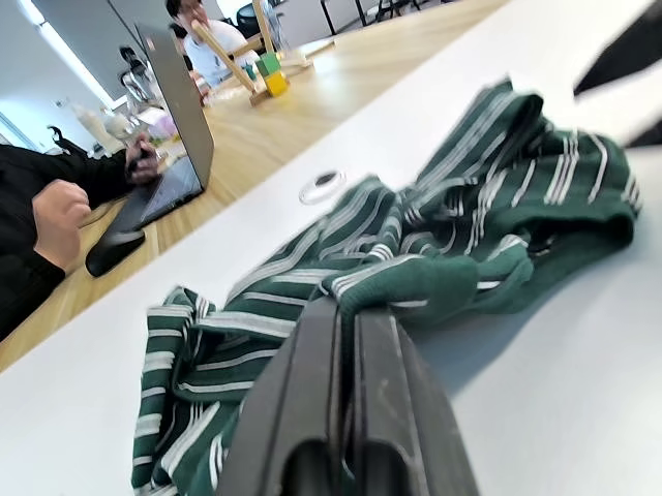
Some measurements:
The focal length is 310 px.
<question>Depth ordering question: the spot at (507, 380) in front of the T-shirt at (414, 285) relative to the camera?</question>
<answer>No.</answer>
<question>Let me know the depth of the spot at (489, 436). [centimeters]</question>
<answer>12.9cm.</answer>
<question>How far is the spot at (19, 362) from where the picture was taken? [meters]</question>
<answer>0.360m.</answer>
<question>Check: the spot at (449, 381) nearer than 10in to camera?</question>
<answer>Yes.</answer>
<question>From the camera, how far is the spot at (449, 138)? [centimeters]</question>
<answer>21.5cm.</answer>
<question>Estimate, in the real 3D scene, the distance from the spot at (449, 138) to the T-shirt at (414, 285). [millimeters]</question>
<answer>168mm.</answer>
